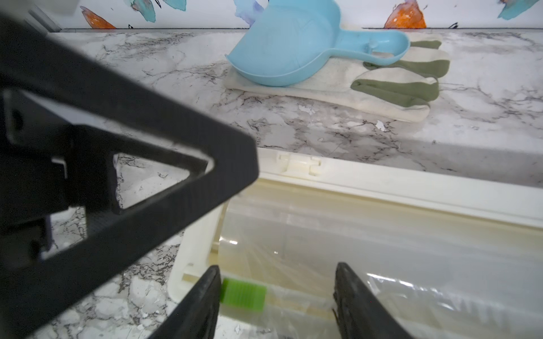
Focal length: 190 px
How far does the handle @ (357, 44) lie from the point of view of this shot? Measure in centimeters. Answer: Its depth is about 20.7 cm.
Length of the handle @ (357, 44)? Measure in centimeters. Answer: Roughly 7.4 cm at its longest.
